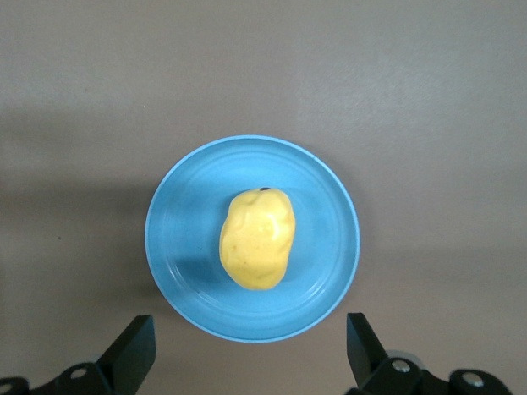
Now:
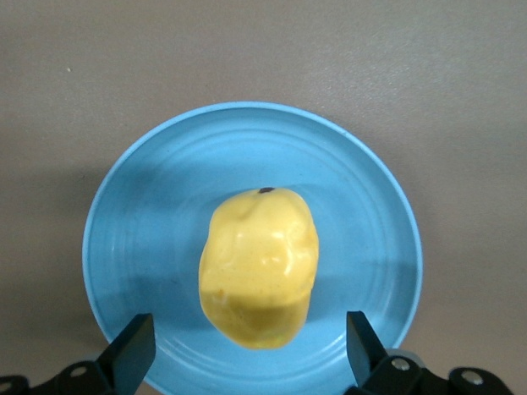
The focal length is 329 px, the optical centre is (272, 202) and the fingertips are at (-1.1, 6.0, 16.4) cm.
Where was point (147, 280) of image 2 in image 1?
[185, 249]
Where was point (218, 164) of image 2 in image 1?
[234, 173]
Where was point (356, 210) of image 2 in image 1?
[322, 206]
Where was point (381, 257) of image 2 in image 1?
[337, 238]
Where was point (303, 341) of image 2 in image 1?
[283, 292]
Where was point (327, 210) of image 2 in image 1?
[303, 205]
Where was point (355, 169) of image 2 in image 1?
[322, 180]
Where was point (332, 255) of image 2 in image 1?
[305, 234]
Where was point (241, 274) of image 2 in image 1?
[246, 236]
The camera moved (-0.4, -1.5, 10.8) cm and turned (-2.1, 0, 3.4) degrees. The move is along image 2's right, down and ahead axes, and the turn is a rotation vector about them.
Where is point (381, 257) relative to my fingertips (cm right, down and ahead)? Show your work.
Match in image 1: (337, 238)
Lens distortion: small
With the camera's turn undone = (337, 238) rotated by (2.1, 0, -3.4) degrees = (338, 222)
Shift in x = 338 - 381 = -43 px
Pixels from centre = 338 - 272 = 66 px
Depth = (focal length · move right - pixels from centre · move ahead) / shift = (329 · (-0.4) - 66 · 10.8) / (-43) = (-131.6 - 712.8) / (-43) = -844.4 / (-43) = 19.6 cm
Right of the camera = (x - centre x) · depth / focal length = (381 - 272) · 19.6 / 329 = 6.5 cm
Down from the camera = (y - centre y) · depth / focal length = (257 - 202) · 19.6 / 329 = 3.3 cm
Offset = (right, down, depth) - fingertips = (6.5, 3.3, 19.6) - (-1.1, 6.0, 16.4) = (7.6, -2.7, 3.2) cm
Between the fingers? no
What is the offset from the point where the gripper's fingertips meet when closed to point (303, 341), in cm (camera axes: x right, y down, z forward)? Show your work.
Match in image 1: (283, 292)
Lens distortion: small
With the camera's turn undone = (283, 292) rotated by (2.1, 0, -3.4) degrees = (288, 278)
Shift in y = 278 - 341 = -63 px
Pixels from centre = 278 - 202 = 76 px
Depth = (focal length · move down - pixels from centre · move ahead) / shift = (329 · (-1.5) - 76 · 10.8) / (-63) = (-493.5 - 820.8) / (-63) = -1314.3 / (-63) = 20.9 cm
Right of the camera = (x - centre x) · depth / focal length = (303 - 272) · 20.9 / 329 = 2.0 cm
Down from the camera = (y - centre y) · depth / focal length = (341 - 202) · 20.9 / 329 = 8.8 cm
Offset = (right, down, depth) - fingertips = (2.0, 8.8, 20.9) - (-1.1, 6.0, 16.4) = (3.1, 2.8, 4.5) cm
Between the fingers? no
